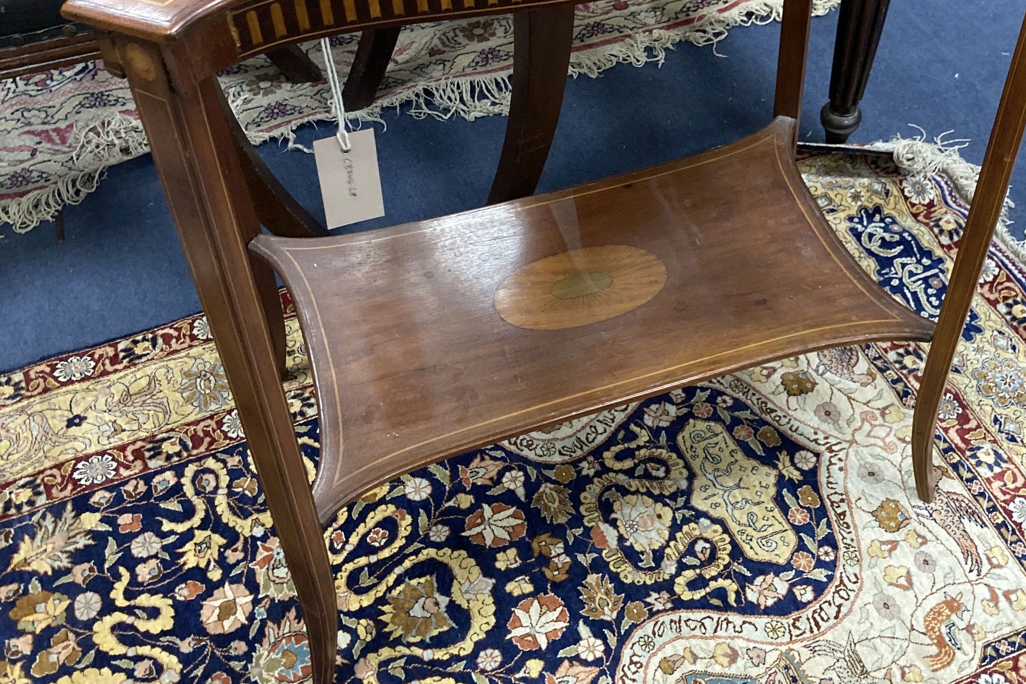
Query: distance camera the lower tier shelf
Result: 1.30 m.
